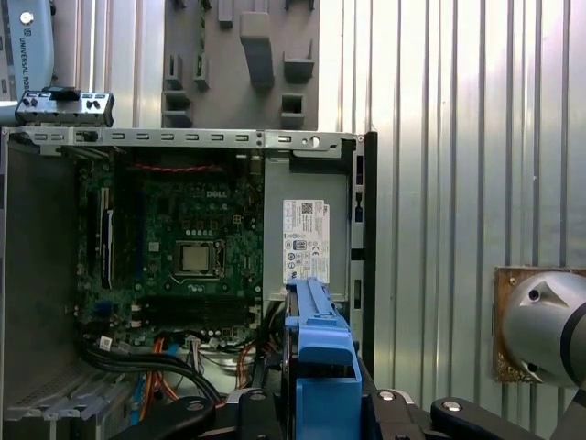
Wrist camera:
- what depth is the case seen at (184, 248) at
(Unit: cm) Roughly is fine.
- 47 centimeters
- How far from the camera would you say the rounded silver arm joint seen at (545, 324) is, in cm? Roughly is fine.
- 43 centimeters
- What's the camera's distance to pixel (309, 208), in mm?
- 336 millimeters
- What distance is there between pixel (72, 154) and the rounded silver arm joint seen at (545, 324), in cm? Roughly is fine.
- 60 centimeters
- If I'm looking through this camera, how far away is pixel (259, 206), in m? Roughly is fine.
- 0.47 meters
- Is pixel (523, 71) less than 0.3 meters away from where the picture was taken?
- no
